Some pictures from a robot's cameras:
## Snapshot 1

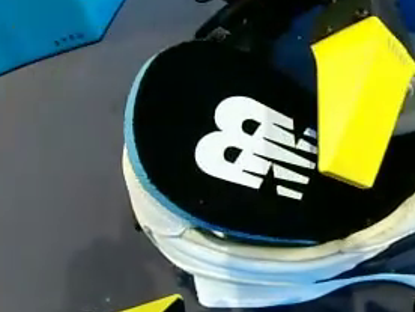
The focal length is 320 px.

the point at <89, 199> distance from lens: 25.3 cm
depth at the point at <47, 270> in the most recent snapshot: 22.9 cm
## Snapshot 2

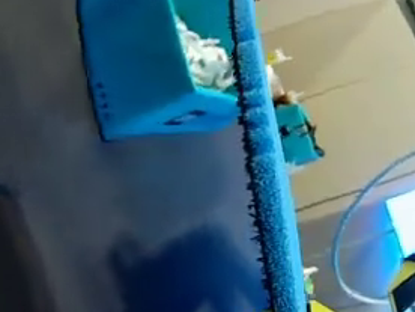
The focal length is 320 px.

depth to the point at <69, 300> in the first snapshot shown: 21.1 cm
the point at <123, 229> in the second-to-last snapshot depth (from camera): 22.9 cm
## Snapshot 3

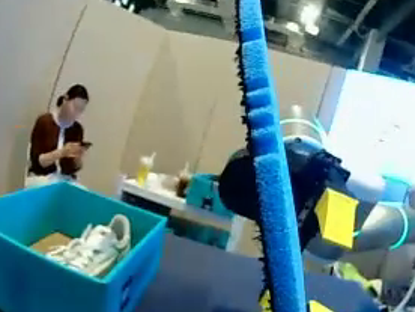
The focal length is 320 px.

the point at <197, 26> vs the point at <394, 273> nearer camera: the point at <394, 273>
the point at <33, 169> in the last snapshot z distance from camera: 203.2 cm
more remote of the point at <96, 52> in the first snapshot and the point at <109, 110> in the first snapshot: the point at <96, 52> in the first snapshot
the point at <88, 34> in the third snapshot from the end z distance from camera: 37.2 cm
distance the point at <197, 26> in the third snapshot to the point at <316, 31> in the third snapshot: 246.3 cm
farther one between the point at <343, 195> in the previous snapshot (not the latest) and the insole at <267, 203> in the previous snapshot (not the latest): the point at <343, 195> in the previous snapshot (not the latest)
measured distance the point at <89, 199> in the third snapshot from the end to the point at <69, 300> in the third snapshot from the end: 8.2 cm
